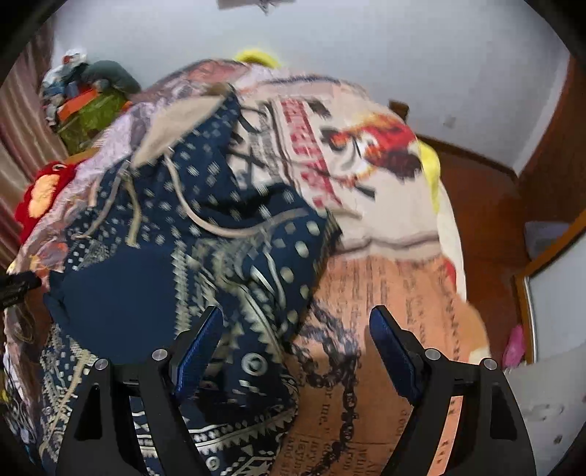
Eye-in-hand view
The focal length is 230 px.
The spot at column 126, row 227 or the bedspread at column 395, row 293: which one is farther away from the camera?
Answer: spot at column 126, row 227
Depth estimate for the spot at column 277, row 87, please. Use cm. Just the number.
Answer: 41
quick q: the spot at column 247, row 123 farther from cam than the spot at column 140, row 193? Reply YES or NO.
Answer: YES
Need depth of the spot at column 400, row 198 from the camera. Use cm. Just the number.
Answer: 25
